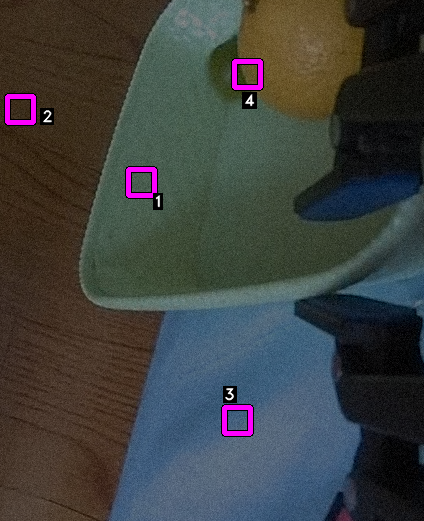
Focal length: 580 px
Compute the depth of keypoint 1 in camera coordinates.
~26.6 centimetres
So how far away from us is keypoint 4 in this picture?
~19.5 centimetres
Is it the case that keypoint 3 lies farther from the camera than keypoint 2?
No
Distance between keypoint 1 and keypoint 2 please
~8.1 centimetres
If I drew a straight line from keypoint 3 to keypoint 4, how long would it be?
~12.7 centimetres
